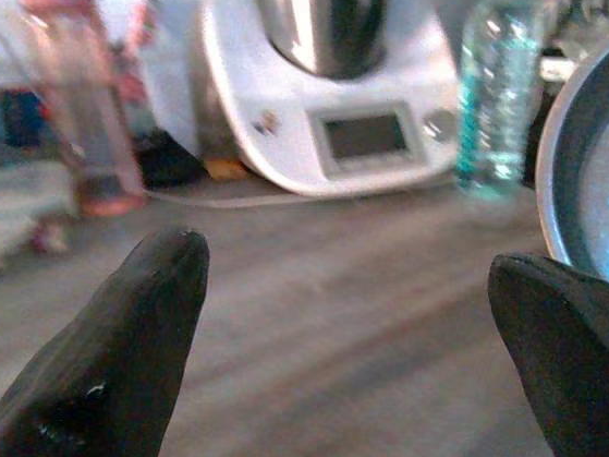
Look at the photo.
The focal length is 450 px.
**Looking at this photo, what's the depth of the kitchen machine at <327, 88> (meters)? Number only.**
0.504

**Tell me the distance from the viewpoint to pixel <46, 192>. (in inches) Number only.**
16.0

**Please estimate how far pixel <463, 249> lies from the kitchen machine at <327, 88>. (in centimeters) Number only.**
24.6

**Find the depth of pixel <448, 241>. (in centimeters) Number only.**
38.7

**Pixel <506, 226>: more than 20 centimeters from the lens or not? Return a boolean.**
True

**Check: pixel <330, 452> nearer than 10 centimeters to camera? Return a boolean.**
False

